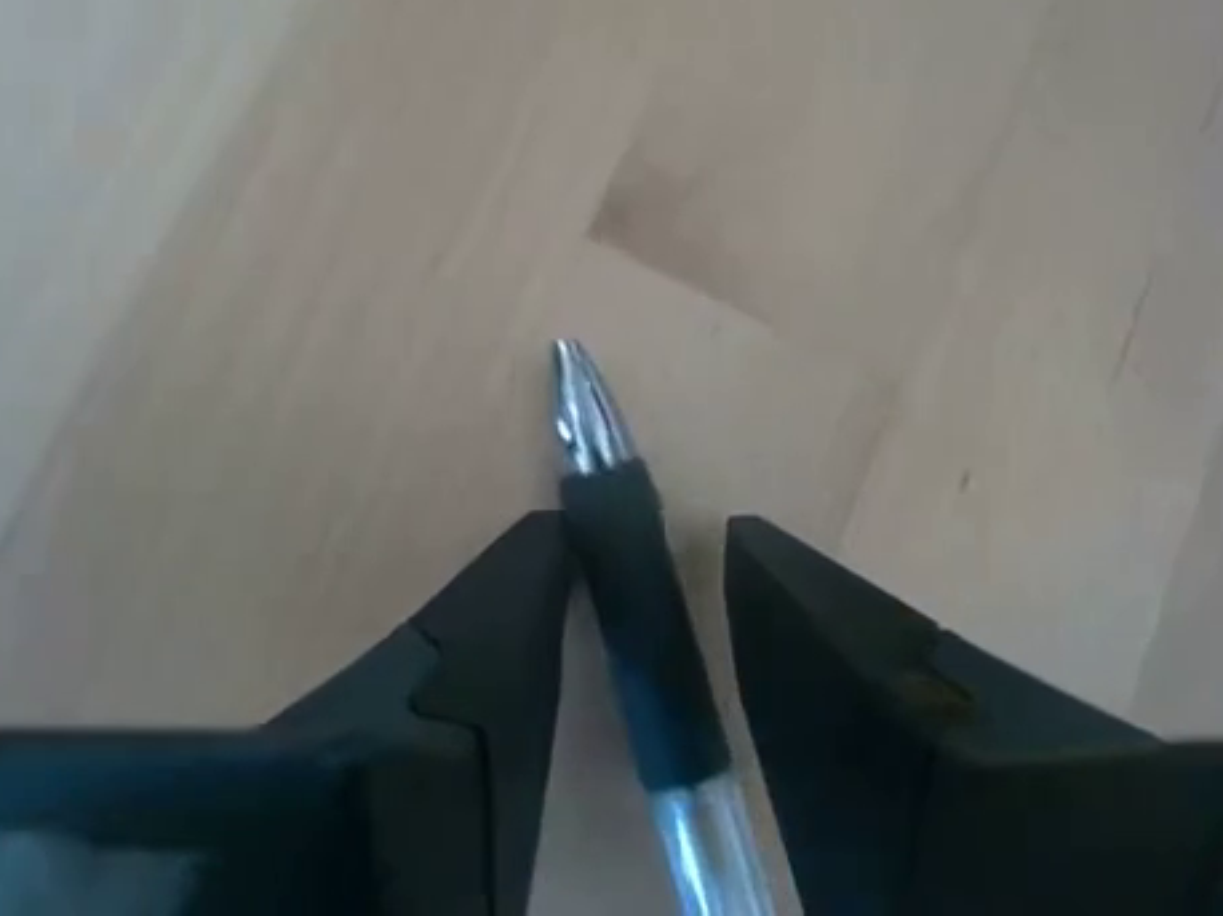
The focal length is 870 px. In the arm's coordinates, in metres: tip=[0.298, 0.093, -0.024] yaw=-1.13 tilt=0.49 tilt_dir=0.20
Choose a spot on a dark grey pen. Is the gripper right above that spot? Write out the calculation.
Dark grey pen: at (615, 524)
Spot straight below the gripper: (642, 585)
Offset right in the image: about -0.006 m
Offset up in the image: about 0.007 m
Image right, in the arm's axes = (cos(yaw), sin(yaw)) = (cos(-1.13), sin(-1.13)) = (0.427, -0.904)
Image up, in the arm's axes = (-sin(yaw), cos(yaw)) = (0.904, 0.427)
Move = offset right * image right + offset up * image up = -0.006 * (0.427, -0.904) + 0.007 * (0.904, 0.427) = (0.004, 0.008) m
New position = tip + move = (0.298, 0.093) + (0.004, 0.008) = (0.302, 0.101) m
Distance to move = sqrt(0.004^2 + 0.008^2) = 0.009 m
Lined up (within 0.02 m)? 0.009 < 0.02, so yes
